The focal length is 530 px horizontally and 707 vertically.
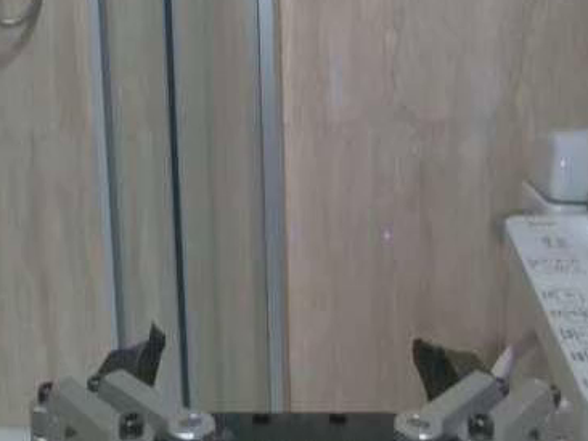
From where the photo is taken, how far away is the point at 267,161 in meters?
0.802

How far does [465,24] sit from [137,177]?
57.1cm

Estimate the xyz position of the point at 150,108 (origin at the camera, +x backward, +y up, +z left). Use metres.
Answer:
(-0.446, 0.073, 0.127)

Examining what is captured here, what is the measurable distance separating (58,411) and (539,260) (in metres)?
0.494

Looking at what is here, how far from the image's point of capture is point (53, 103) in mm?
903

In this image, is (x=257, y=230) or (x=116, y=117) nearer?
(x=116, y=117)

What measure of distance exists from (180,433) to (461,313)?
769 millimetres

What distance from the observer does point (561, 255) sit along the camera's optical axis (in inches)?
21.10

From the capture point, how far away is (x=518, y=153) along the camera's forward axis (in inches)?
32.02

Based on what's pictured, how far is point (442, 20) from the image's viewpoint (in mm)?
802

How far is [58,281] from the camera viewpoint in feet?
3.114

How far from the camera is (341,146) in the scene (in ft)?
2.729

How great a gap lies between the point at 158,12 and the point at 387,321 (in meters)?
0.527

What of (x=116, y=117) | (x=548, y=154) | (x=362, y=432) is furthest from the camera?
(x=548, y=154)

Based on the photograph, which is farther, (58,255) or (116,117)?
(58,255)

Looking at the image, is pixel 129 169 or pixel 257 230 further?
pixel 257 230

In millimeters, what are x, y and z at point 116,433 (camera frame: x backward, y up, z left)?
(-123, -38, 43)

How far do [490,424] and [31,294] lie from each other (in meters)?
0.991

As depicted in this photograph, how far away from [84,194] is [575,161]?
76.9 centimetres

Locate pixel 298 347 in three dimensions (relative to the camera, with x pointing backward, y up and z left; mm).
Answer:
(-828, -149, -1)

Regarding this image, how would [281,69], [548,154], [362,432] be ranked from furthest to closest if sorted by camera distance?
[281,69]
[548,154]
[362,432]

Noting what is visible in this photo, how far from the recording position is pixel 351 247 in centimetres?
83.3

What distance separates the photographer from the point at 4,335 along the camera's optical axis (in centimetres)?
97.9
